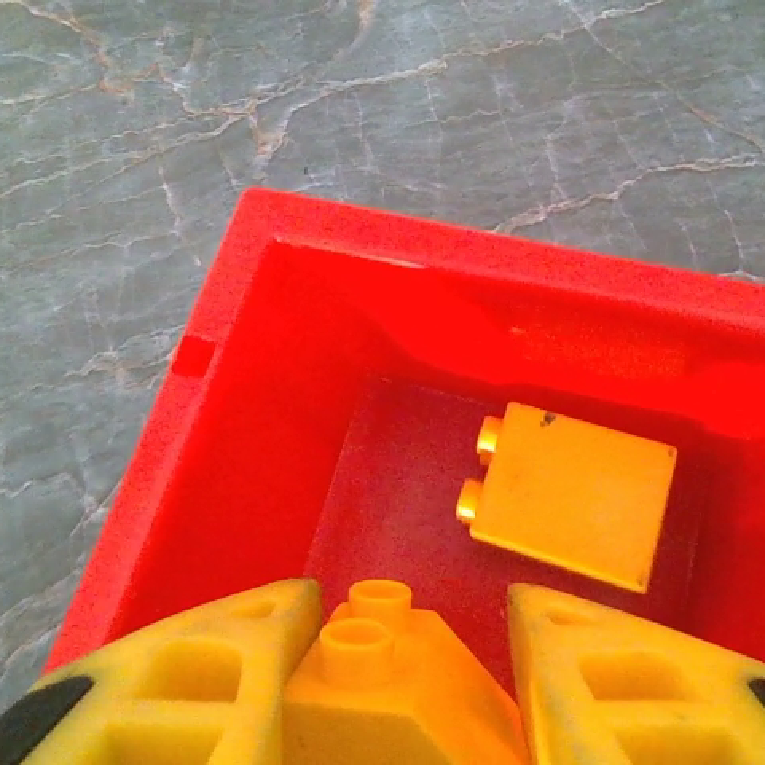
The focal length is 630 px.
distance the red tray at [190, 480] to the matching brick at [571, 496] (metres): 0.078
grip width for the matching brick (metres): 0.038
